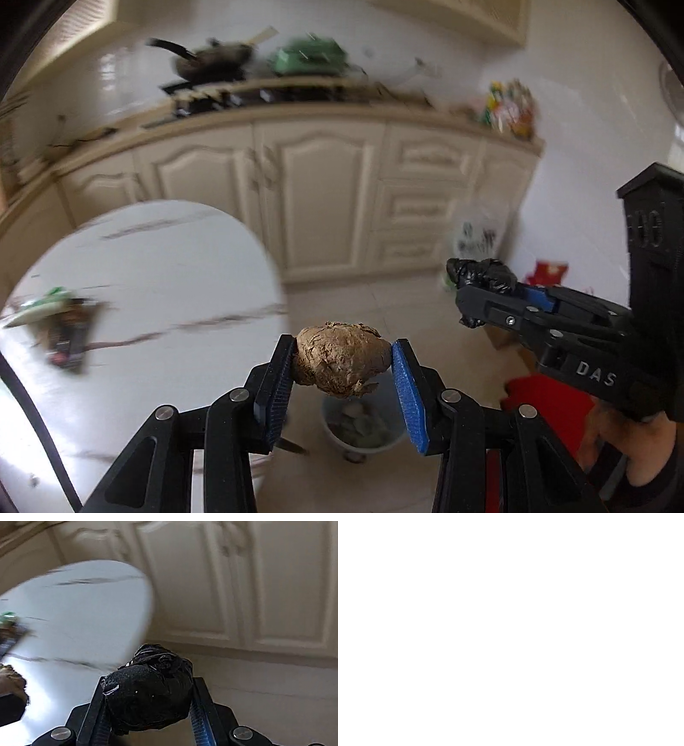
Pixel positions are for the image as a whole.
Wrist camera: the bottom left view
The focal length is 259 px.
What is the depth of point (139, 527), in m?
0.82
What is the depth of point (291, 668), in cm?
90.8
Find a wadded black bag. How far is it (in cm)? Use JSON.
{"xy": [152, 692], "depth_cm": 9.9}
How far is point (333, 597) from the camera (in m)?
0.64
